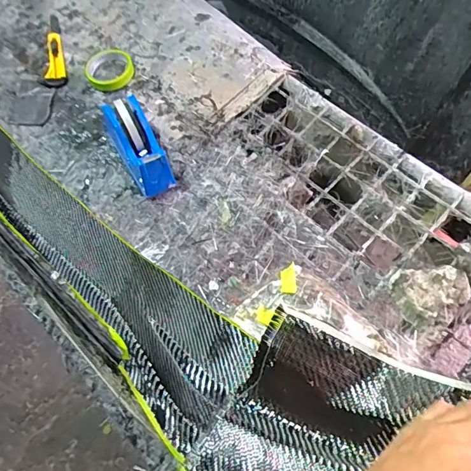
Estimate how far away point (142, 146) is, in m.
0.65
